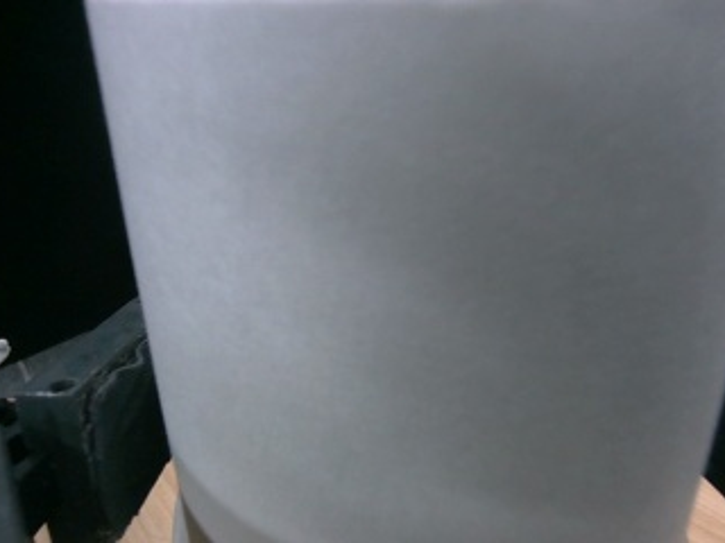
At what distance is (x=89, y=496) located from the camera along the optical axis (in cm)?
6.3

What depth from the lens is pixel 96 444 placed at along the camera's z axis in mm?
62

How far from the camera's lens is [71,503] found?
6.3 cm

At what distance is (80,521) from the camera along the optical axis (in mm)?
64

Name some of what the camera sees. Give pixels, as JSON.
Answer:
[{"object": "cup", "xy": [442, 272]}]
